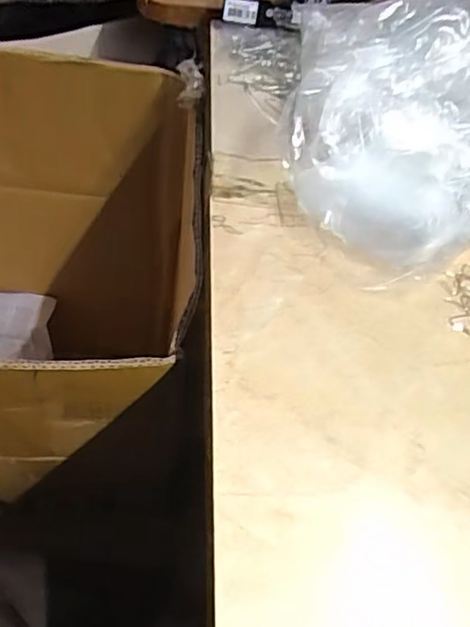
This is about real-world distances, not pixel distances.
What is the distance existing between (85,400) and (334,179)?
0.251 metres

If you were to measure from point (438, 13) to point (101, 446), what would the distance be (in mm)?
455

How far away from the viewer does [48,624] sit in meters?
0.383

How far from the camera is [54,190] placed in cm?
69.0

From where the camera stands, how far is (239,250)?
0.412 m

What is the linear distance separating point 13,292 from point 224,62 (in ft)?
1.409

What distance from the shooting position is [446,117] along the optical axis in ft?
1.541

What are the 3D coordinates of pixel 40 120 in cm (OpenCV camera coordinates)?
(-20.9, -20.0, 62.6)

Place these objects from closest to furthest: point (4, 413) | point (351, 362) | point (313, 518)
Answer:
point (313, 518)
point (351, 362)
point (4, 413)

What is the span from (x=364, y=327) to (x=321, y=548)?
0.152 meters

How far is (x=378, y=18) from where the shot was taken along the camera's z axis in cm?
47.4

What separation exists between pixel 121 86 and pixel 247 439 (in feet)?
1.381

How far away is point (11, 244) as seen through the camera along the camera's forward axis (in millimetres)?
762

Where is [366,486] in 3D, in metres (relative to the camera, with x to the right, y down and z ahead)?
(0.069, 0.094, 0.307)

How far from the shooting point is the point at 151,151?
644 millimetres

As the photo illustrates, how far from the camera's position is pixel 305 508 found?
0.293 m

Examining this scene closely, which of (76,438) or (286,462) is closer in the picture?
(286,462)

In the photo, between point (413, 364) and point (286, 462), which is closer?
point (286, 462)

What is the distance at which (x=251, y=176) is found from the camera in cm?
46.7

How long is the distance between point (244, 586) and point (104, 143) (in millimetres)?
520

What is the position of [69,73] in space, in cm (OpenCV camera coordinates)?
(-16.4, -22.7, 58.3)

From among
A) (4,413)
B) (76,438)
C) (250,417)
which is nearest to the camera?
(250,417)
